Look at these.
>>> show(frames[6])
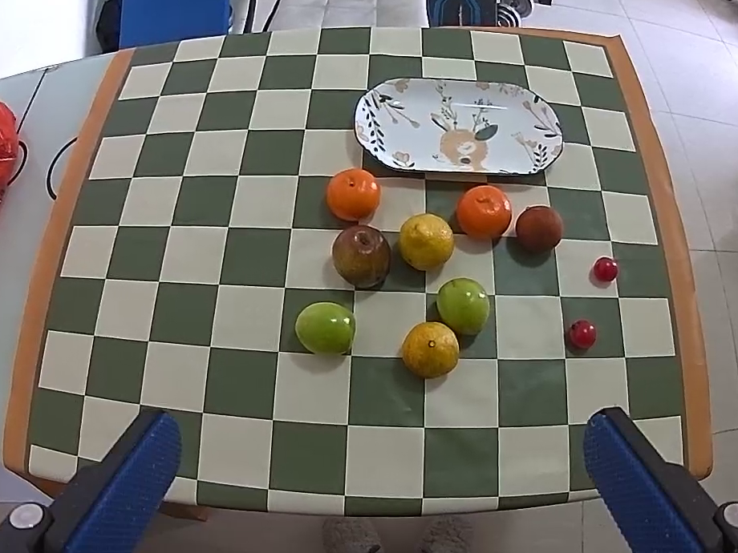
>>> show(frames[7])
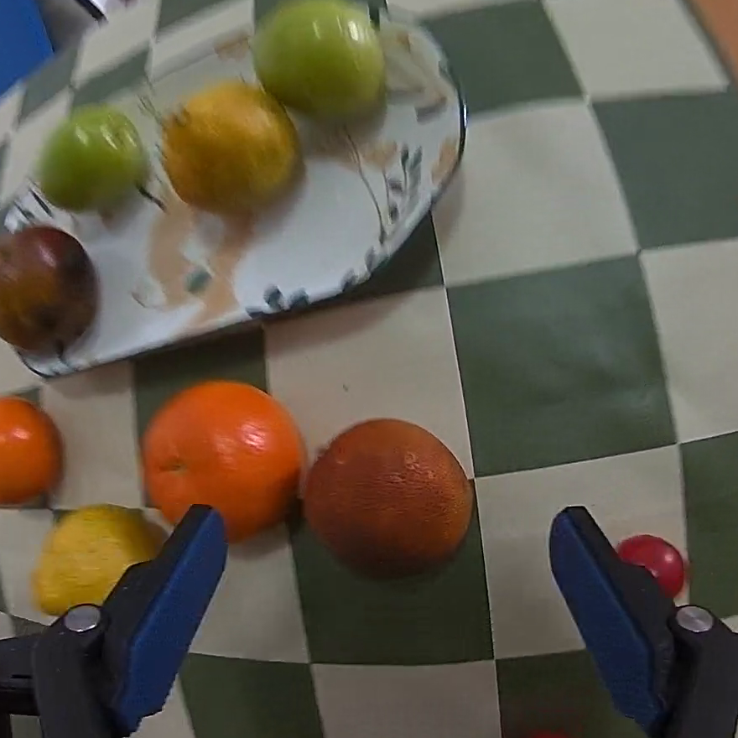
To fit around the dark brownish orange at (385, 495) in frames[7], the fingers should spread 5 centimetres.
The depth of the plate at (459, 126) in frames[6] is 63 centimetres.
